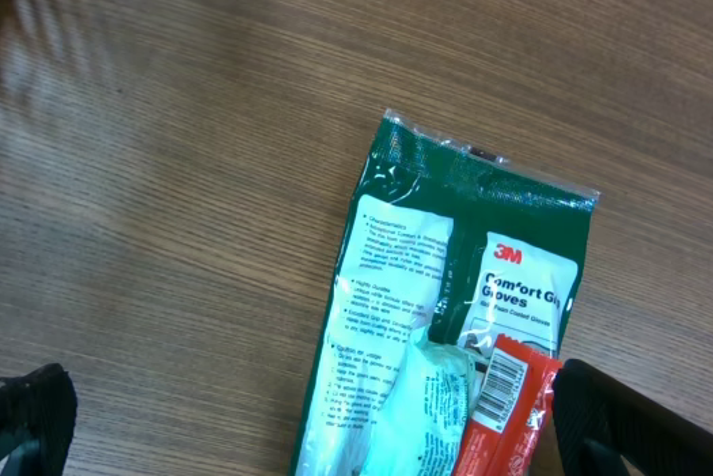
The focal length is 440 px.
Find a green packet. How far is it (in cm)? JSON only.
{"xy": [463, 253], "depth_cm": 22.9}
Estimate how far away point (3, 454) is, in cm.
6.8
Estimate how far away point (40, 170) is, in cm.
21.6
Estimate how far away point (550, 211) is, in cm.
24.7
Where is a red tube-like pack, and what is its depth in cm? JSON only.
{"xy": [515, 403], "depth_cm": 18.6}
